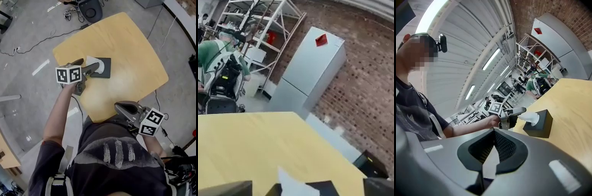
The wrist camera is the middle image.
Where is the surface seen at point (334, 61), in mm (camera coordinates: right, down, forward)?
(480, -487, 1434)

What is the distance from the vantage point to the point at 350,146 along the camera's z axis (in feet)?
5.392

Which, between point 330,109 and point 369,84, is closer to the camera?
point 369,84

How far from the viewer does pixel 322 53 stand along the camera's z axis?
1397 millimetres

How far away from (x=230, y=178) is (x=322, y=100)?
1907mm

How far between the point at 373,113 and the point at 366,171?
2.888 feet

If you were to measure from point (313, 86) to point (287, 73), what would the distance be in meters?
0.427

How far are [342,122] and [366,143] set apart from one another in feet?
1.765

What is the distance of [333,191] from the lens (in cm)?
13.8

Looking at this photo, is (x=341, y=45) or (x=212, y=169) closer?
(x=212, y=169)

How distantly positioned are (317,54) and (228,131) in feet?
4.586

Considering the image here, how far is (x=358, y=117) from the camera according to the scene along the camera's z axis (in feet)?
5.388

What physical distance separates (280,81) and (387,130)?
1.782 m

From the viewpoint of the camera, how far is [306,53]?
1.501 metres

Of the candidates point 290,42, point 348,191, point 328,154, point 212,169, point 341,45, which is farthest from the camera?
point 290,42

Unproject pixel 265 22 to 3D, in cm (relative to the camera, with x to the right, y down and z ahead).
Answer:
(-63.0, -153.4, 219.2)

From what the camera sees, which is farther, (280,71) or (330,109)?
(280,71)

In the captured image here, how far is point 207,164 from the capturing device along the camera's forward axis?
153 mm

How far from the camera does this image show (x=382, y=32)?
1531mm

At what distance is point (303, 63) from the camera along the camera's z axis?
1514 mm

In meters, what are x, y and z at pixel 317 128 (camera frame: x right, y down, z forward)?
(0.371, 0.544, 1.960)

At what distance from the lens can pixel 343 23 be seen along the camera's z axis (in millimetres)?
1870

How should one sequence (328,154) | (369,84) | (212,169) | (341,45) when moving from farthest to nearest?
(369,84) → (341,45) → (328,154) → (212,169)
